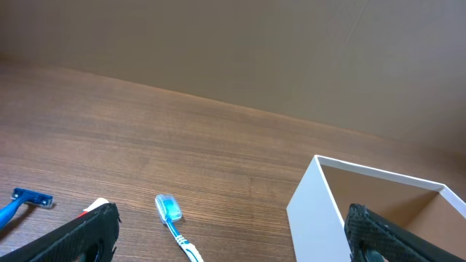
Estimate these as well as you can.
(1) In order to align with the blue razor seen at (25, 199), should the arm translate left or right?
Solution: left
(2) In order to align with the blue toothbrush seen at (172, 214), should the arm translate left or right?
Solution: left
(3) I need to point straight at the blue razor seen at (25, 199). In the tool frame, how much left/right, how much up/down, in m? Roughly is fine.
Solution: left 0.22 metres, then down 0.10 metres
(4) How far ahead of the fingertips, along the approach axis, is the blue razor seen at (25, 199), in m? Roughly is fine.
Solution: ~0.12 metres
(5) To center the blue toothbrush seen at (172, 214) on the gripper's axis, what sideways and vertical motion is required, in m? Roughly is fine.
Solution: left 0.07 metres, then down 0.14 metres
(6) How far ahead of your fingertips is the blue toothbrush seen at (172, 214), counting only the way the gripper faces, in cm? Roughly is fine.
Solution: ~14 centimetres
